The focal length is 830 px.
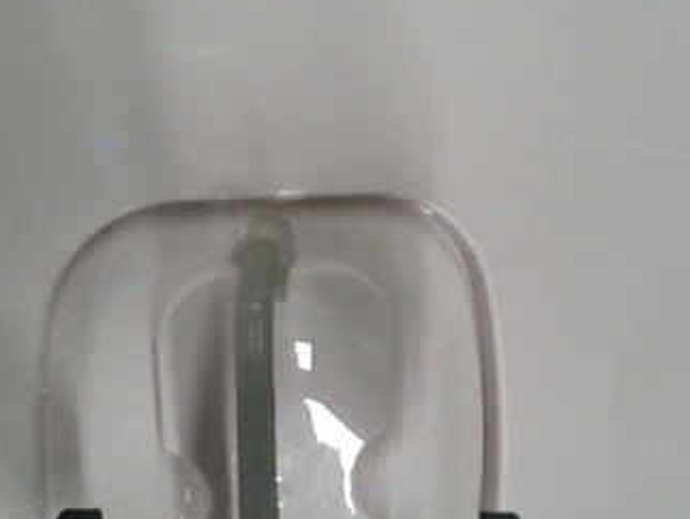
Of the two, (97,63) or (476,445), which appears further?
(476,445)

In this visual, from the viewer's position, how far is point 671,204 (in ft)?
0.600

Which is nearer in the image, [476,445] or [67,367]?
[67,367]

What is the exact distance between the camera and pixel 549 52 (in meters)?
0.170

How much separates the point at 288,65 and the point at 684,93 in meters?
0.086

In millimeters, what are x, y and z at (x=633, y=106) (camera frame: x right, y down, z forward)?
(61, -33, 176)

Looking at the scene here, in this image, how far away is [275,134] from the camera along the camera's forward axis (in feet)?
0.528

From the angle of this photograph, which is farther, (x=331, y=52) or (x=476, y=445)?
(x=476, y=445)

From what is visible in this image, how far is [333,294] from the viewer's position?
16.9 cm

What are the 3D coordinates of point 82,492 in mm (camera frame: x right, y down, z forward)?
(-53, 47, 167)

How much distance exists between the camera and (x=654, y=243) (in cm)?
18.4

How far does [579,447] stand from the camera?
190 millimetres

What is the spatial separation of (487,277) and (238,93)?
0.064 metres

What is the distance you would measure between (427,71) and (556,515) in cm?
10.6

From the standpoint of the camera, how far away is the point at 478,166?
0.563 feet

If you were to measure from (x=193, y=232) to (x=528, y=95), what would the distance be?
2.88 inches

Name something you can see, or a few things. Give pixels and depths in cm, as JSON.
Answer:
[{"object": "box", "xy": [592, 58], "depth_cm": 17.2}]

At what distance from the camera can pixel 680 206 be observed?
0.184 metres
